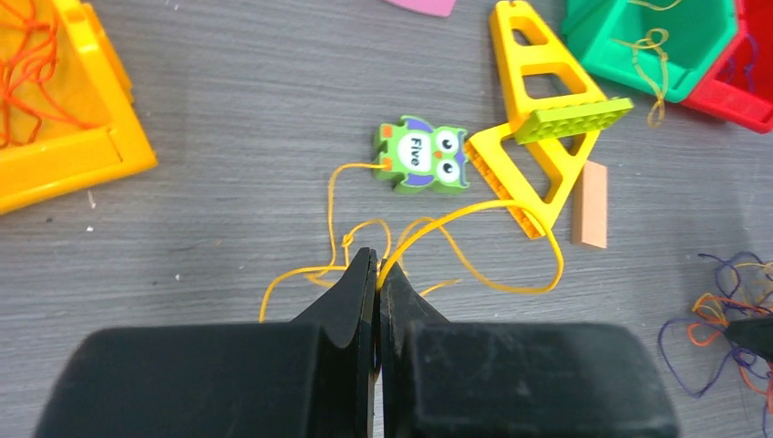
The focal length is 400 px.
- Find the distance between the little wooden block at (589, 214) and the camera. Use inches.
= 12.9
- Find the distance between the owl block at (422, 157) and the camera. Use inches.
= 11.2
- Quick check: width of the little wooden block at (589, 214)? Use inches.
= 1.2
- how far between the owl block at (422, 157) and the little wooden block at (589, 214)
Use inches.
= 6.1
